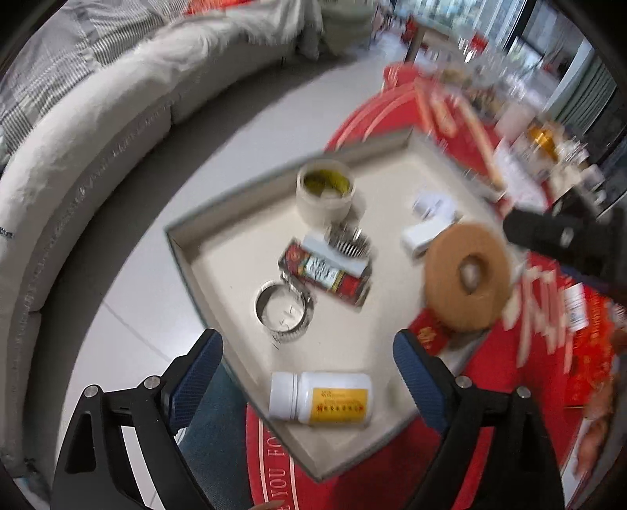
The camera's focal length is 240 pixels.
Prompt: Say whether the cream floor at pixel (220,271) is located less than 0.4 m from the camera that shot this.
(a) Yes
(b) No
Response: (a)

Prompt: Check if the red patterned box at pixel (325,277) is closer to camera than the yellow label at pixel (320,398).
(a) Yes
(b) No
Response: (b)

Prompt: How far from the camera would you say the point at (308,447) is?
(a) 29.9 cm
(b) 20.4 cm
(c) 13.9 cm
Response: (c)

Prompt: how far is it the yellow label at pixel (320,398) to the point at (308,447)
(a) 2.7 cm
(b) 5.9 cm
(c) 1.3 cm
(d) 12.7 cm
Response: (b)

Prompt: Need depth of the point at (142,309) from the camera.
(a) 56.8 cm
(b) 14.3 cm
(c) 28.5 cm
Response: (a)

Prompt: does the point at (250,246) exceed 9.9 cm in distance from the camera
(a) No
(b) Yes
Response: (b)

